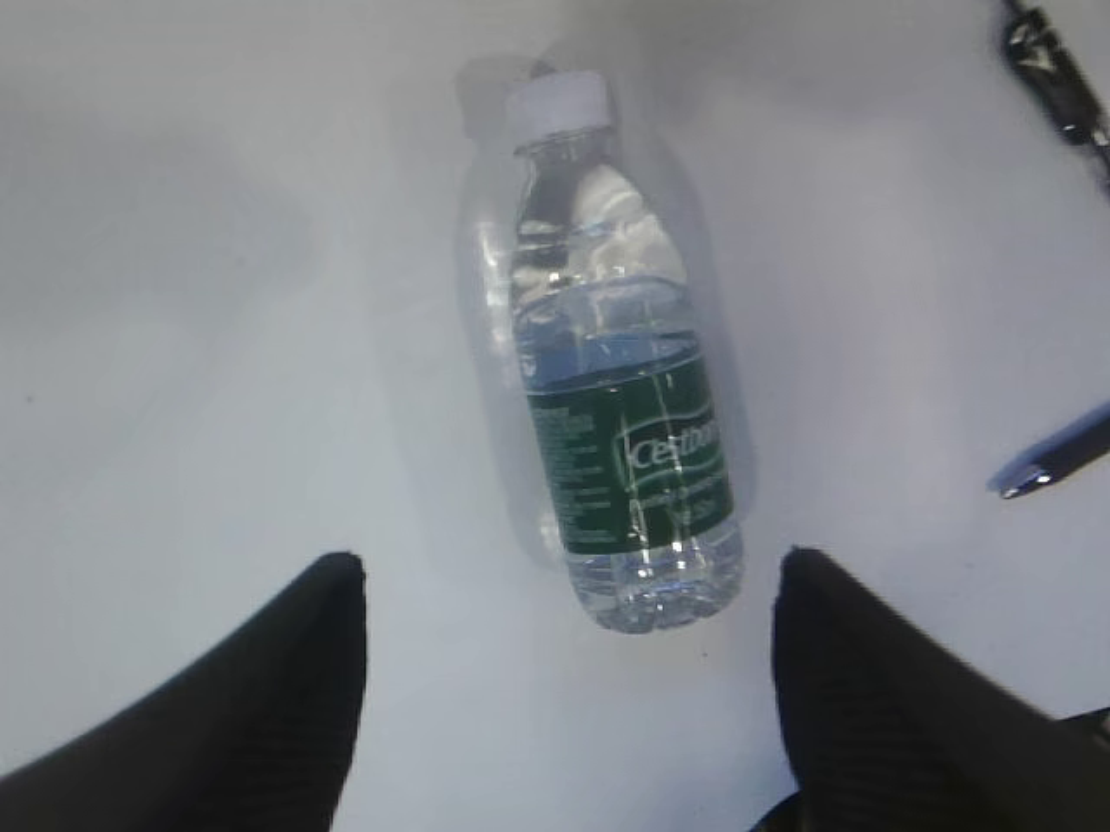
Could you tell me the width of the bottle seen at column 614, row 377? Close to 56 millimetres.
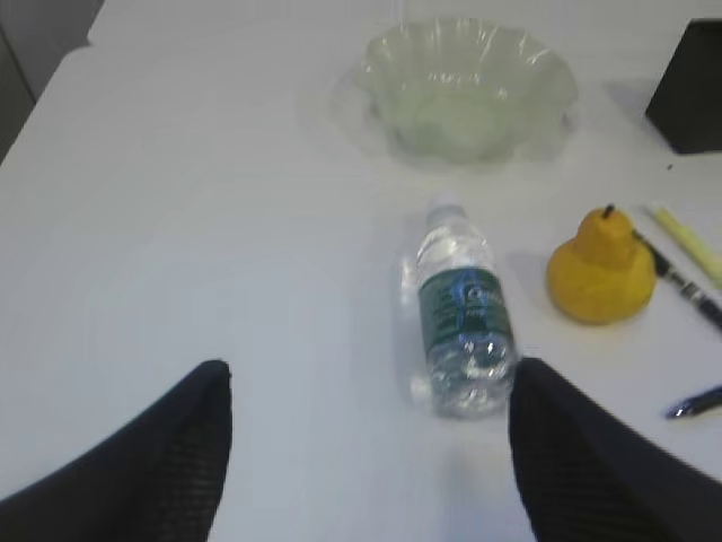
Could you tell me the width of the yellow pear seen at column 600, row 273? Close to 72 millimetres.
